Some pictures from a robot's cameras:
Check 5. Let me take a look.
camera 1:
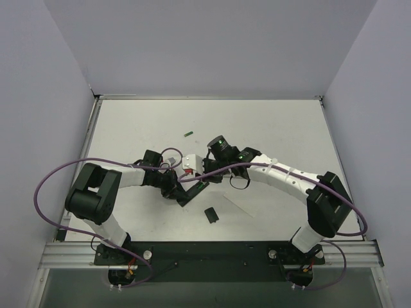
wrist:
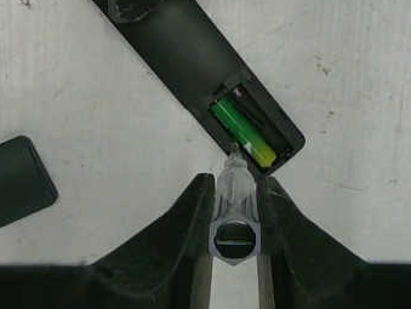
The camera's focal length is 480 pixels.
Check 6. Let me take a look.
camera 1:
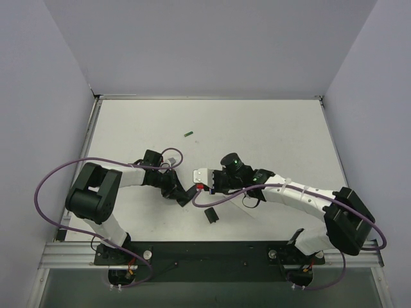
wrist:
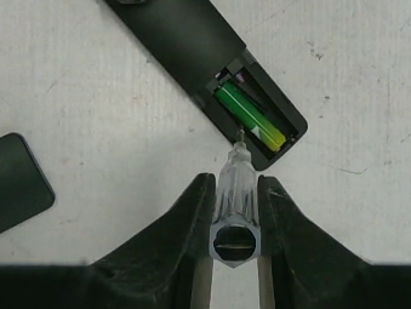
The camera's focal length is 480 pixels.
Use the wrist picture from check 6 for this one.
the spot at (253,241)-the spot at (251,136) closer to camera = spot at (253,241)
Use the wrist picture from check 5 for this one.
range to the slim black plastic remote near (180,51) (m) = 0.230
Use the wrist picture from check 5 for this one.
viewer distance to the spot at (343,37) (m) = 0.251
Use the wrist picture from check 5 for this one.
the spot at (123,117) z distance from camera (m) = 0.246
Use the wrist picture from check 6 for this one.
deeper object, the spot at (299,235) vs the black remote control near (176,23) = black remote control near (176,23)
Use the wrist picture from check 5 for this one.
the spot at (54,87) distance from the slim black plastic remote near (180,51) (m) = 0.065
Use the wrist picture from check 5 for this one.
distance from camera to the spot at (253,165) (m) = 0.246
